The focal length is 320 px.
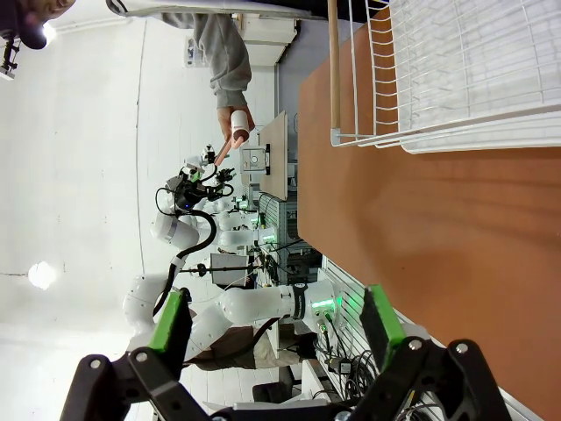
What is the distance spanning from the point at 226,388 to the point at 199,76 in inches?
147.26

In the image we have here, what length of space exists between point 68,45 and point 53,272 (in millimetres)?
3025

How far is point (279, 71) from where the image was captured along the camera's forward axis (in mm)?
4146

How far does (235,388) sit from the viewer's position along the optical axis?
3206 millimetres

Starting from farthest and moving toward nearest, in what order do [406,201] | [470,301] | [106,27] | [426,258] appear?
[106,27], [406,201], [426,258], [470,301]

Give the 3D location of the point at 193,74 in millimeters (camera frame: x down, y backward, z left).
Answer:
(-1796, -3625, 1107)

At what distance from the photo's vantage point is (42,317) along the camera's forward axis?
3303mm

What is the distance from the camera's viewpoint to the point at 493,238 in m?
0.337

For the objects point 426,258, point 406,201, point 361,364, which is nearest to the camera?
point 426,258

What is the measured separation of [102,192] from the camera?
348.3cm

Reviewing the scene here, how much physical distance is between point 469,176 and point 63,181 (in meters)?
4.206

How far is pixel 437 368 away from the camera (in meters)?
0.092

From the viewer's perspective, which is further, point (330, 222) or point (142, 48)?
point (142, 48)

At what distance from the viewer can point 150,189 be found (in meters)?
3.660

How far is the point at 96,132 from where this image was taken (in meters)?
3.369

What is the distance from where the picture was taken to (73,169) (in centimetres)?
333.5

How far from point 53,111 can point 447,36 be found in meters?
4.346

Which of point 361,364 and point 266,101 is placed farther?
point 266,101

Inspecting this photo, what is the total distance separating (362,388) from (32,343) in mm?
4187

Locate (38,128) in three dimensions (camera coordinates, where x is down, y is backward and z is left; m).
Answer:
(-1.138, -3.127, 3.135)

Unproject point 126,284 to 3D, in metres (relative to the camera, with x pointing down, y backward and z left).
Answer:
(0.869, -3.678, 1.978)

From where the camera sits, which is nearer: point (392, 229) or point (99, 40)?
point (392, 229)

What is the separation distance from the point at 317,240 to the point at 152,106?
3343 millimetres
